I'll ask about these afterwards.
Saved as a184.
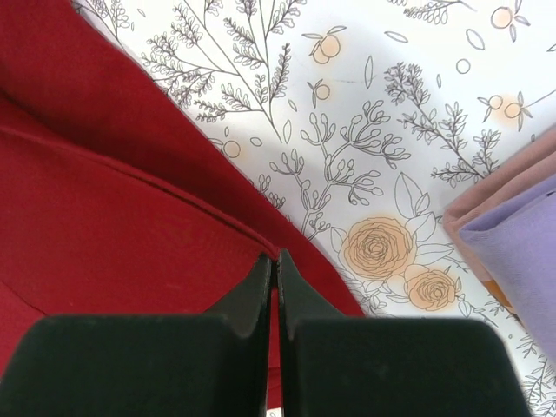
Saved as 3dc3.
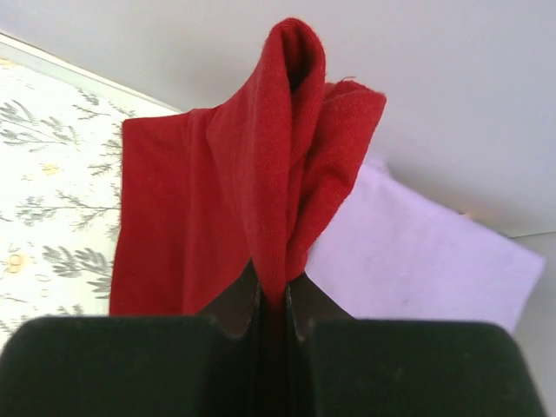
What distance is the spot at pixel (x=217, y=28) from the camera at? 0.203 m
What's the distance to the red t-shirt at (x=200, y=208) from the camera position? 0.203 m
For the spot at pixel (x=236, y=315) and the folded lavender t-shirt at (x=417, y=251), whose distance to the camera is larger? the folded lavender t-shirt at (x=417, y=251)
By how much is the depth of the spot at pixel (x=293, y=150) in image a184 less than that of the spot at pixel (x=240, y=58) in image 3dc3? 0.047 m
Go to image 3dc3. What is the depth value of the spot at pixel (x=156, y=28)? 0.217 m
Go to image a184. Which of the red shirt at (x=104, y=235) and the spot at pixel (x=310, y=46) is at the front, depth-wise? the spot at pixel (x=310, y=46)
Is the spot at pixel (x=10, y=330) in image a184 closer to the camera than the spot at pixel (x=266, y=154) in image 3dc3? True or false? false
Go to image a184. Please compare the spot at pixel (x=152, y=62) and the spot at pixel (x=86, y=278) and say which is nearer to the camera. the spot at pixel (x=152, y=62)
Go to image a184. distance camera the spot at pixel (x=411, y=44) 0.153 m
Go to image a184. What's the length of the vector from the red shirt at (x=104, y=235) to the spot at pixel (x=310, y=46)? 0.150 m
